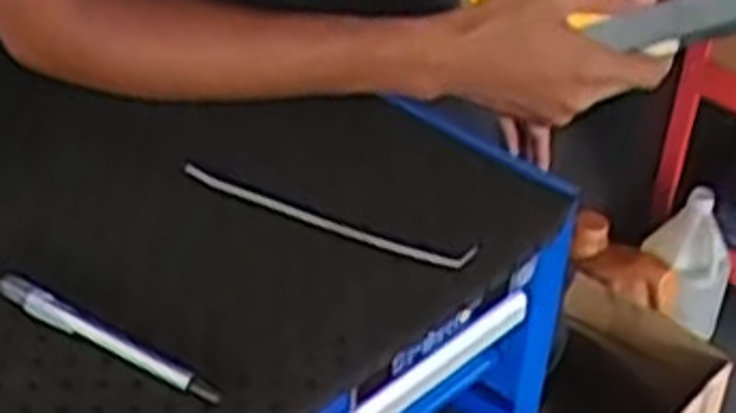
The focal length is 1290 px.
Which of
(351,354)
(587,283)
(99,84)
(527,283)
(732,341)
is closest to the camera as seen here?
(351,354)

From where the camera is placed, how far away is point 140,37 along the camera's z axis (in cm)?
80.1

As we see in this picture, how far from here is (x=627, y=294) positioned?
183.2cm

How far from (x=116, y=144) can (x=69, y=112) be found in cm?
4.1

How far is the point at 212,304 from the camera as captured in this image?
64.9 cm

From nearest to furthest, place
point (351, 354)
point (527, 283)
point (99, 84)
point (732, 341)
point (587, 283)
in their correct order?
point (351, 354), point (527, 283), point (99, 84), point (587, 283), point (732, 341)

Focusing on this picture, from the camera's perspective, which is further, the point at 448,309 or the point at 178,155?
the point at 178,155

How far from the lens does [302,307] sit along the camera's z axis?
2.157 ft

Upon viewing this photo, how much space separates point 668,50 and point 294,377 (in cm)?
34.4

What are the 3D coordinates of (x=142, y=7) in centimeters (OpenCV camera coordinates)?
(-13.7, -12.1, 79.3)

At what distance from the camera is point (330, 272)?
68.6 centimetres

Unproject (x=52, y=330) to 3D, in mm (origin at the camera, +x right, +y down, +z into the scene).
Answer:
(-152, 60, 640)

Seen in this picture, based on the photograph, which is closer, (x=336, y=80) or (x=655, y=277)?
(x=336, y=80)

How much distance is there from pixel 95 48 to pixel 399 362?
11.28 inches

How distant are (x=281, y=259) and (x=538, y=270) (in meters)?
0.151

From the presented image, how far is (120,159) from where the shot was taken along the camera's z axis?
2.498 ft

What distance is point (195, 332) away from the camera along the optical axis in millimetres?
632

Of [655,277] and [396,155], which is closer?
[396,155]

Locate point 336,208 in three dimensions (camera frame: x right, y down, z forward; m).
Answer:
(-0.017, 0.001, 0.724)

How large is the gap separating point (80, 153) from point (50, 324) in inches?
5.77

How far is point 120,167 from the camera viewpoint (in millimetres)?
752

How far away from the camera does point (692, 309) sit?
2.034 m

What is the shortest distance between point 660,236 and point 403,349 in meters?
1.476
